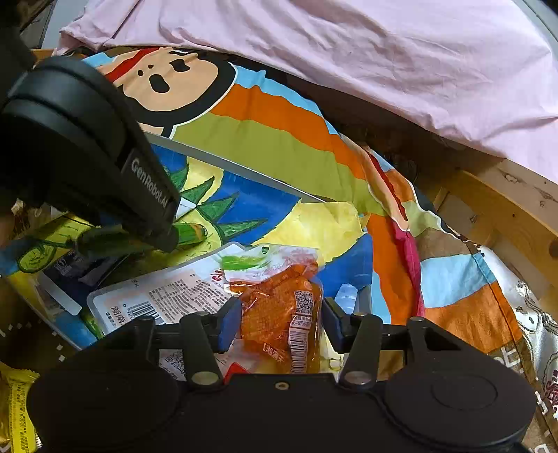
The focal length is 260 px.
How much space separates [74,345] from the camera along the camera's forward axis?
0.328ft

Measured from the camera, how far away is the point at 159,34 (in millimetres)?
423

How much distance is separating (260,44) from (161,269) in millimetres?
474

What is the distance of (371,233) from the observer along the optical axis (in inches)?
12.43

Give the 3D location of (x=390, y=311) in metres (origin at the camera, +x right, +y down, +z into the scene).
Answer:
(0.098, 0.064, 0.216)

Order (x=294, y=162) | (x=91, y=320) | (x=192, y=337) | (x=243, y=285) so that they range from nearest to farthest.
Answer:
(x=192, y=337) < (x=91, y=320) < (x=243, y=285) < (x=294, y=162)

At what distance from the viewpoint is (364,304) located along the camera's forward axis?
199 millimetres

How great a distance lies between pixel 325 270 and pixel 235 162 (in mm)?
166

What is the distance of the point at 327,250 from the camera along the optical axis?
272 millimetres

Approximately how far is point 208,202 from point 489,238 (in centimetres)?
41.3

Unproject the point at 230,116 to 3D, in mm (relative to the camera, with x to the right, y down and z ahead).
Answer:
(-77, -184, 351)

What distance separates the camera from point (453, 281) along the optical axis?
23.7cm

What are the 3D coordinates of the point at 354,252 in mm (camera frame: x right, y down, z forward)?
(73, 12, 255)

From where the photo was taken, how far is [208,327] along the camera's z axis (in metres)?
0.091

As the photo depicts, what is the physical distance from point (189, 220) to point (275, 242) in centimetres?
9.1

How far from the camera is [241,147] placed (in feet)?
1.091

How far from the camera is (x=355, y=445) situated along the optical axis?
3.6 cm

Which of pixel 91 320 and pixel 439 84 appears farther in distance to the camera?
pixel 439 84

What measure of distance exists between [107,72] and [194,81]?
18.7cm

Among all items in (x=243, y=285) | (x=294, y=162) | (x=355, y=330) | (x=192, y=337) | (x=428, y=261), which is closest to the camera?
(x=192, y=337)

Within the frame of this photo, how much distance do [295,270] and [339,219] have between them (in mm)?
150

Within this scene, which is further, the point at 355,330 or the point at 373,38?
the point at 373,38

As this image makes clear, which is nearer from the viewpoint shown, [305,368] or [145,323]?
[145,323]
